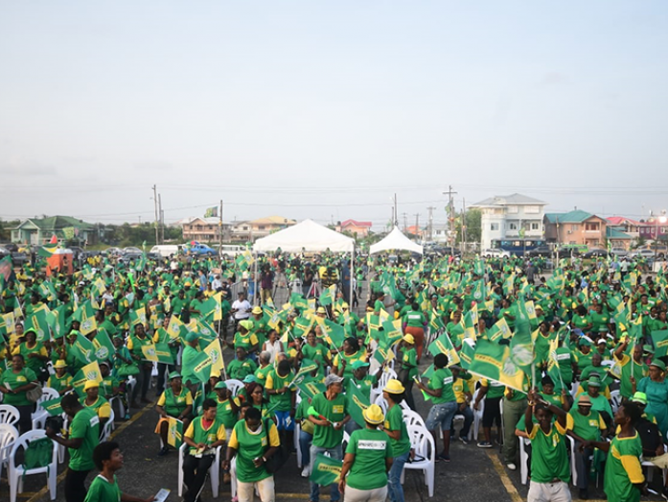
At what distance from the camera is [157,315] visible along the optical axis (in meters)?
12.9

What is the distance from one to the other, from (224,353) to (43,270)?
62.0 feet

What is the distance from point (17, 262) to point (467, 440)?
42533 mm

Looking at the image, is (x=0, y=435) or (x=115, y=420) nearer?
(x=0, y=435)

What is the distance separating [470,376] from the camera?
8276mm

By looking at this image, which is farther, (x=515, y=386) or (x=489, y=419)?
(x=489, y=419)

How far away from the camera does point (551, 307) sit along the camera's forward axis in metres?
15.2

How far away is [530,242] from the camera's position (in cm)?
6092

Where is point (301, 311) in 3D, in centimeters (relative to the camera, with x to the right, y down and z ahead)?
(-74, 137, 1313)

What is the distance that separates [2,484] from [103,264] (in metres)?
25.8

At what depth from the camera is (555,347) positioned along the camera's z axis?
8023 millimetres

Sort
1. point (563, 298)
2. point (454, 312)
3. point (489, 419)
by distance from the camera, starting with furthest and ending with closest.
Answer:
point (563, 298)
point (454, 312)
point (489, 419)

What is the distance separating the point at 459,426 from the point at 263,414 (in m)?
3.83

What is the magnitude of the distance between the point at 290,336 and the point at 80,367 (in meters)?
3.59

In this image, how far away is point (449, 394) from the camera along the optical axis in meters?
7.62

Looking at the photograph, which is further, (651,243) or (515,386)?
(651,243)

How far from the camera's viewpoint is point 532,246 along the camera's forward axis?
201 feet

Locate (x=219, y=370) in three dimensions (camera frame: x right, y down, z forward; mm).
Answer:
(-1577, 1645, 8043)

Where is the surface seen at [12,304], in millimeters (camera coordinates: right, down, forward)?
(-7949, 1332, 14418)

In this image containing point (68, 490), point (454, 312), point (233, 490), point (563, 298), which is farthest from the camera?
point (563, 298)

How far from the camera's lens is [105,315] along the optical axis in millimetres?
12113

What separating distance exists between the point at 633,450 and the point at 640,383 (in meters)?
2.72

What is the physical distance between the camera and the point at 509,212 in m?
78.5
